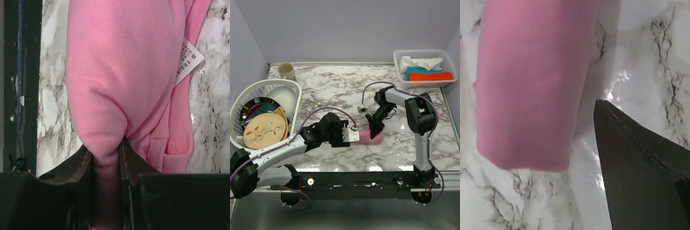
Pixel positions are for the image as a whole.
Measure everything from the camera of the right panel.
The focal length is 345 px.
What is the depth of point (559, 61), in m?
0.177
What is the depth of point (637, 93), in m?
0.222
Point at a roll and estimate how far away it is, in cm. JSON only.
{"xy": [545, 17], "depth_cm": 17.1}
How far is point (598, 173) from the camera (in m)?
0.239
